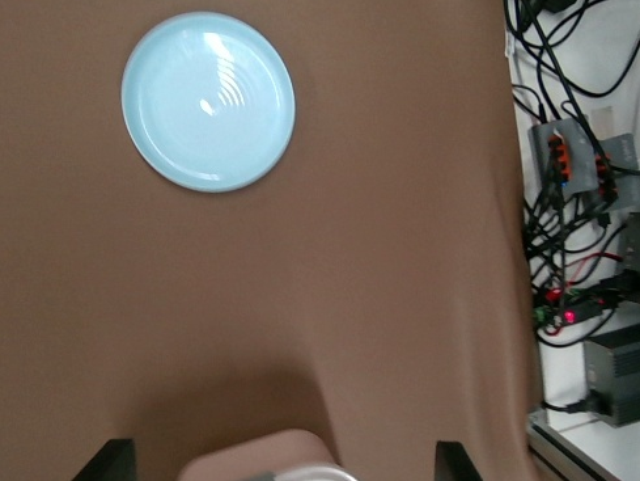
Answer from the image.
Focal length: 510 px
1. check: width of the blue plate < 10 in? Reply YES or NO.
YES.
2. Tell me the distance from the camera to the blue plate. [inches] Tell me briefly.
I'd say 22.1 in.
